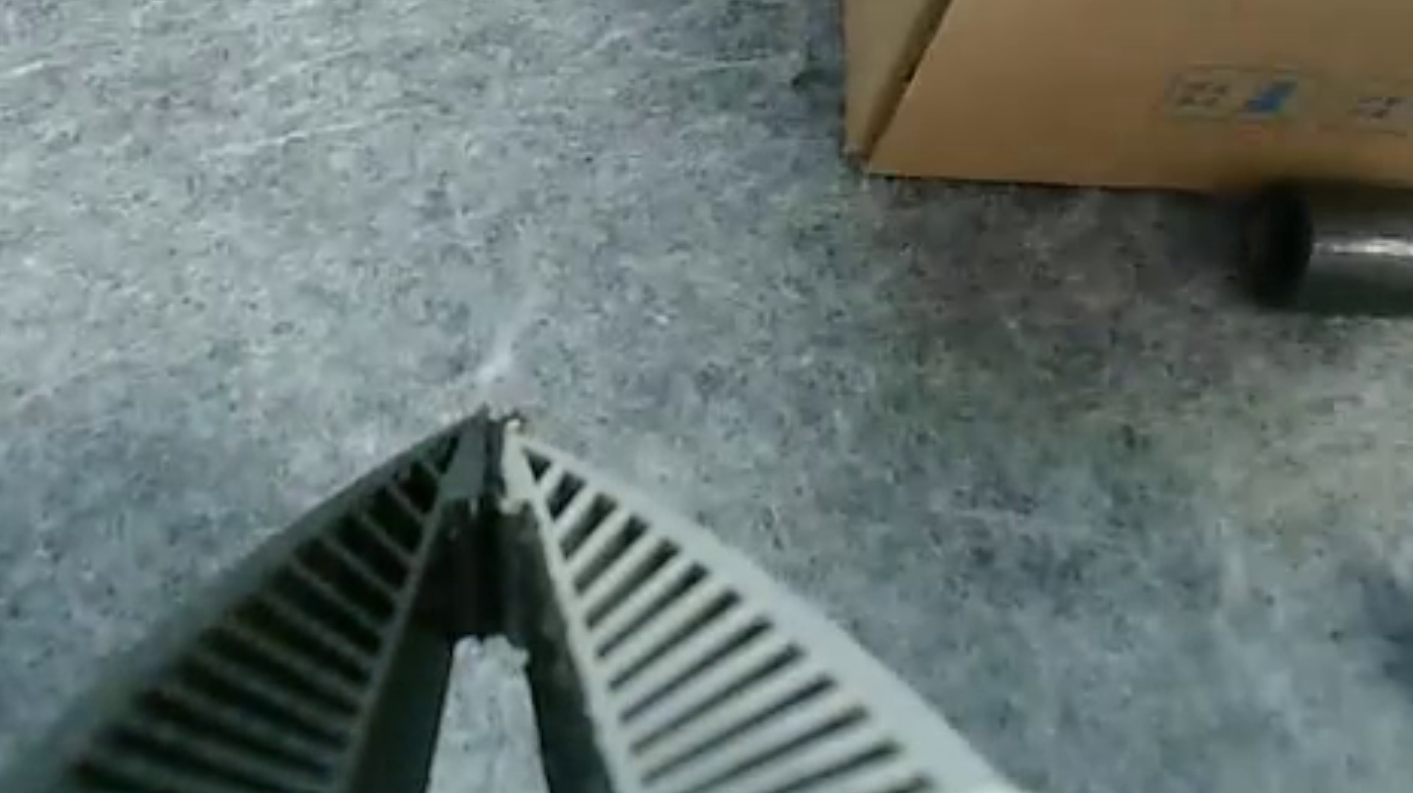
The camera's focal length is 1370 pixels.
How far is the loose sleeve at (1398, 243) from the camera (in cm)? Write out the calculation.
Actual size ~ 1.7 cm
Opposite edges: (1395, 316), (1401, 189)
Size in the image = sqrt((1401 - 1395)**2 + (316 - 189)**2) = 127 px
Distance from the camera = focal length * actual size / size in the image = 1370 * 1.7 / 127 = 18.3 cm
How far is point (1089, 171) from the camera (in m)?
0.194
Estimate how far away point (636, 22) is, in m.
0.211
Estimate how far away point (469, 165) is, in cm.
19.9
